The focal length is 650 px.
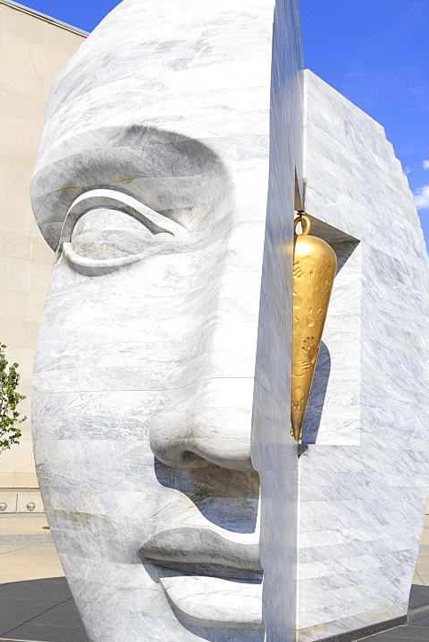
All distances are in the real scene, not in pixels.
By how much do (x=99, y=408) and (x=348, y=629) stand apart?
9.54ft

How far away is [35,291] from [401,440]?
1814 centimetres

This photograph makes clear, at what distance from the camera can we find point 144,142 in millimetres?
3130

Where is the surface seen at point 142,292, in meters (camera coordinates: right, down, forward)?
(-0.35, -0.14, 3.16)

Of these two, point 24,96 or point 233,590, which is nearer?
point 233,590

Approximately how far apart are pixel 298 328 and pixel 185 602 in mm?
2316

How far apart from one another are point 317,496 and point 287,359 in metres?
1.33

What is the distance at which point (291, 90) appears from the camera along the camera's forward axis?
435cm

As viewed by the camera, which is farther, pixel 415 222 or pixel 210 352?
pixel 415 222

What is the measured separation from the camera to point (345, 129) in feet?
20.1

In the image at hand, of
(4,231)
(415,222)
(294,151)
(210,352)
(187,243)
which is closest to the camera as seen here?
(210,352)

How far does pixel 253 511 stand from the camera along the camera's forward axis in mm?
2610

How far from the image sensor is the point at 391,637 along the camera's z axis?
16.0 ft

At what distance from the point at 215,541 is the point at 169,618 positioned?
0.53 m

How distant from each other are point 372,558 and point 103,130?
3.77 m

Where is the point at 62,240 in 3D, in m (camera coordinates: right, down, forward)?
(-0.82, -0.43, 3.56)

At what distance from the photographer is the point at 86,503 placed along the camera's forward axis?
307cm

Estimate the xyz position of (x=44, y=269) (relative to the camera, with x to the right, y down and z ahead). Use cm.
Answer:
(-575, -174, 2239)

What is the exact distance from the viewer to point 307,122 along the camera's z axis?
17.9 ft

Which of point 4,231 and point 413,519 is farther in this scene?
point 4,231

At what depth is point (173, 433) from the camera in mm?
2578

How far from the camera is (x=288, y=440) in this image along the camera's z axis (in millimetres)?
3788

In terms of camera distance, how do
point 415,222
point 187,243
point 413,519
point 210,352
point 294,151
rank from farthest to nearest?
point 415,222 → point 413,519 → point 294,151 → point 187,243 → point 210,352
